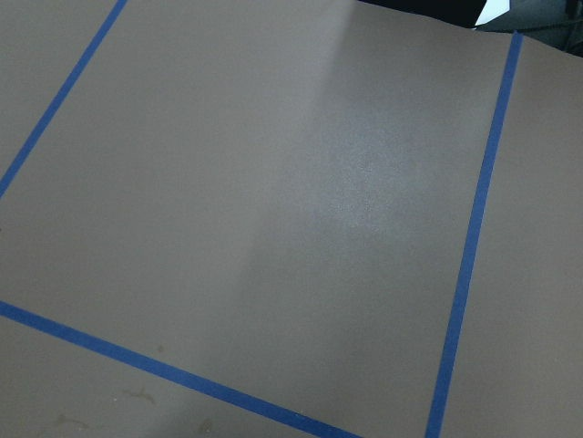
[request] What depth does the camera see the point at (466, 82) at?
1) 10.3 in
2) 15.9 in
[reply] 2
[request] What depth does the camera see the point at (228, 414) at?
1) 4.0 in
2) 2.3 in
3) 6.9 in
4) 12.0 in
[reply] 4
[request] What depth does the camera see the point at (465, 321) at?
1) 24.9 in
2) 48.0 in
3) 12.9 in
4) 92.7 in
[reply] 3
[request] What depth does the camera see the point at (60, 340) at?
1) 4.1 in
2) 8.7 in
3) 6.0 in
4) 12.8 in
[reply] 4
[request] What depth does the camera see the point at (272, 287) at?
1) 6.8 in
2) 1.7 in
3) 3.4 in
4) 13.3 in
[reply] 4
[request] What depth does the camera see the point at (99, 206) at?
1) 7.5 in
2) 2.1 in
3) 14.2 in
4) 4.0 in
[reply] 3
